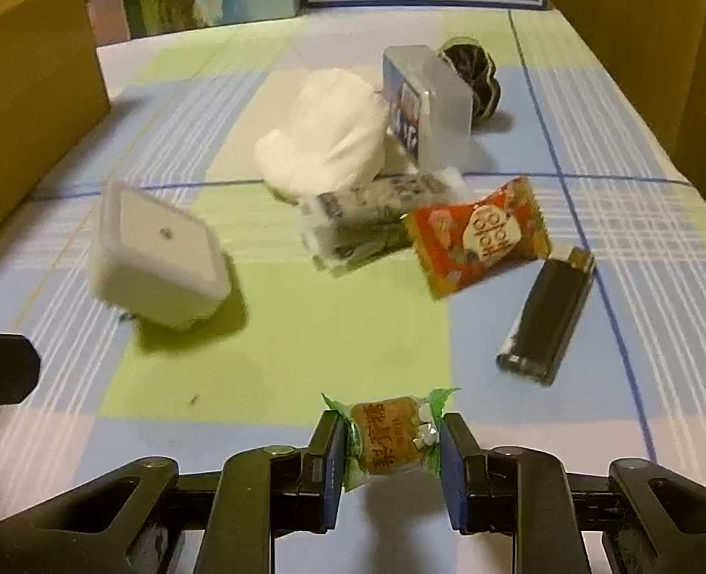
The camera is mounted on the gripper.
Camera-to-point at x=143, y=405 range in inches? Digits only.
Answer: 8.7
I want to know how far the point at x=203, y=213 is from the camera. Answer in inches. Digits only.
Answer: 12.6
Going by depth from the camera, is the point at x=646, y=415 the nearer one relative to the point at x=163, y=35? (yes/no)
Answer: Yes.
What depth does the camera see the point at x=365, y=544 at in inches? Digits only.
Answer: 6.8
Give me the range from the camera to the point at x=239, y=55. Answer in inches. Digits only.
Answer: 19.9
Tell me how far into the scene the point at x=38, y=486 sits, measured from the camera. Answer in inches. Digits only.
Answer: 7.6
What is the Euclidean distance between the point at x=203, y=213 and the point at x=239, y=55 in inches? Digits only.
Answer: 10.2
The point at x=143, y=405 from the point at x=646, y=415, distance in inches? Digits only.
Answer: 8.0
